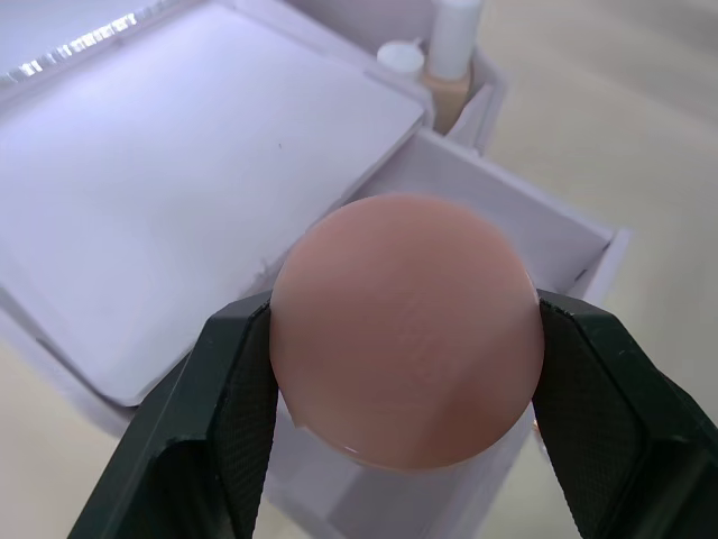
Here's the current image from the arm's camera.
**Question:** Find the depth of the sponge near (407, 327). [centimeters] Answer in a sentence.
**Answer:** Measured from the camera, the sponge near (407, 327) is 8.5 centimeters away.

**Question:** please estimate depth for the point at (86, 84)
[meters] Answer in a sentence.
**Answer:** The point at (86, 84) appears at a camera distance of 0.181 meters.

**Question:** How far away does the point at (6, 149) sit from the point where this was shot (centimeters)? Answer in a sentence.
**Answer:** The point at (6, 149) has a depth from the camera of 16.0 centimeters.

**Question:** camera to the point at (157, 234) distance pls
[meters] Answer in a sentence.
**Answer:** Measured from the camera, the point at (157, 234) is 0.143 meters away.

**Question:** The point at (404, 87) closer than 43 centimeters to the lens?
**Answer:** yes

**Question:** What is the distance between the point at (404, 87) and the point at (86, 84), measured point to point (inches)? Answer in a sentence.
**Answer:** The real-world distance between the point at (404, 87) and the point at (86, 84) is approximately 5.2 inches.

